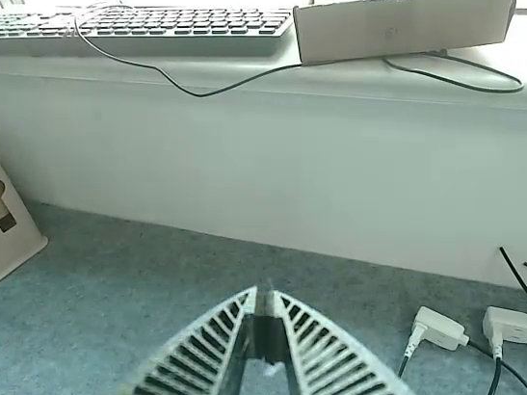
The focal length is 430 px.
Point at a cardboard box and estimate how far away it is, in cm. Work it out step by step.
Location: (407, 18)
Endpoints: (295, 24), (516, 3)
Size in the image = √((516 − 295)² + (24 − 3)²) = 222 px
Real size ≈ 18.2 cm
Distance from the camera = focal length × real size ÷ size in the image = 430 × 18.2 ÷ 222 = 35.3 cm
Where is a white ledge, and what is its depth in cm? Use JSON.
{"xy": [268, 89], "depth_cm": 42.0}
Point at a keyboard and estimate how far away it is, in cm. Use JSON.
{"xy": [143, 22], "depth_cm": 46.4}
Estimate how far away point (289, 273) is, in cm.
56.5
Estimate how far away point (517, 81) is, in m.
0.345
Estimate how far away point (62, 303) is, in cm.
56.1
